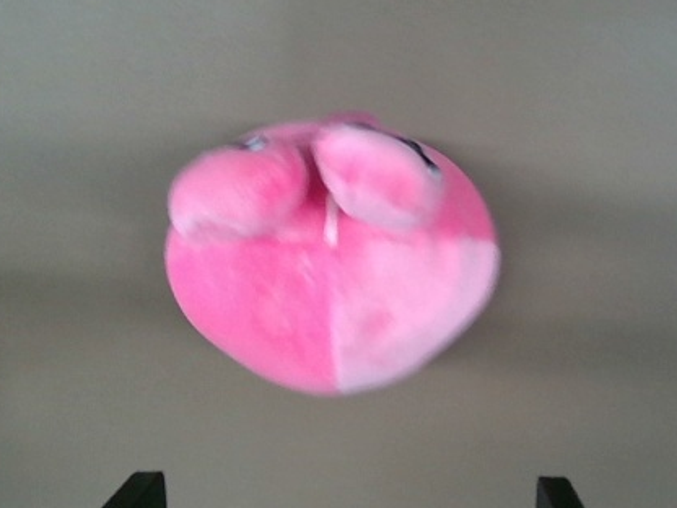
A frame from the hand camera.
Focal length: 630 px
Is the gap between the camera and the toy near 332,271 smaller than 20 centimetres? No
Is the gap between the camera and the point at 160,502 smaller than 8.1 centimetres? No
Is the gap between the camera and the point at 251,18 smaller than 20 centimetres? No
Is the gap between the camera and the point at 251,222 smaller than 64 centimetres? Yes
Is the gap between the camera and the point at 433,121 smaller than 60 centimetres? Yes
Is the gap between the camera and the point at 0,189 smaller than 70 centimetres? Yes
